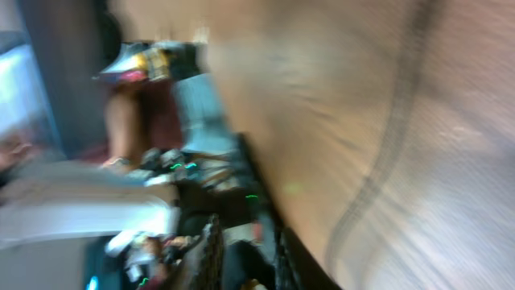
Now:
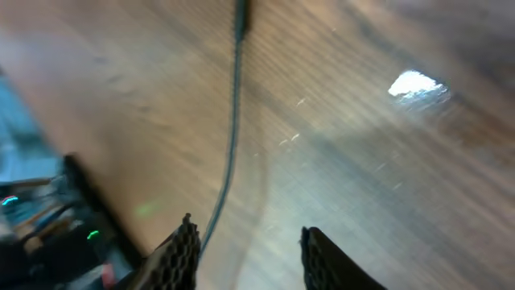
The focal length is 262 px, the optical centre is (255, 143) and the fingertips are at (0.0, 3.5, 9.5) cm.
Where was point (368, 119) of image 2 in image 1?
out of view
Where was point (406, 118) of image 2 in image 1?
out of view
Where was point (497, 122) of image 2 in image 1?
out of view
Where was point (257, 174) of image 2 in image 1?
[417, 170]
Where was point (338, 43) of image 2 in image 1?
out of view
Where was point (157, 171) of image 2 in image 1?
[312, 153]
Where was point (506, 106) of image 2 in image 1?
out of view
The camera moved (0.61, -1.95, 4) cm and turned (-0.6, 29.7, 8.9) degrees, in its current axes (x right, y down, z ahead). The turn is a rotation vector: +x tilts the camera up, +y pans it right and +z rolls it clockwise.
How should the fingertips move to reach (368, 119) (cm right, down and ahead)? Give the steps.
In image 1: out of view, so can't triangulate
Depth by eye ≈ 14.1 cm
Right of the camera = (x - centre x) * depth / focal length = (368 - 255) * 14.1 / 262 = 6.1 cm
Down from the camera = (y - centre y) * depth / focal length = (119 - 143) * 14.1 / 262 = -1.3 cm
From the fingertips = (right, down, depth) - fingertips = (6.1, -1.3, 14.1) - (0.0, 3.5, 9.5) = (6.1, -4.8, 4.6) cm
Between the fingers? no
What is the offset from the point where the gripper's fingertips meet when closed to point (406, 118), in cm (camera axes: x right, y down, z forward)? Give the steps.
In image 1: out of view, so can't triangulate
Depth by eye ≈ 13.1 cm
Right of the camera = (x - centre x) * depth / focal length = (406 - 255) * 13.1 / 262 = 7.5 cm
Down from the camera = (y - centre y) * depth / focal length = (118 - 143) * 13.1 / 262 = -1.2 cm
From the fingertips = (right, down, depth) - fingertips = (7.5, -1.2, 13.1) - (0.0, 3.5, 9.5) = (7.5, -4.7, 3.6) cm
Between the fingers? no
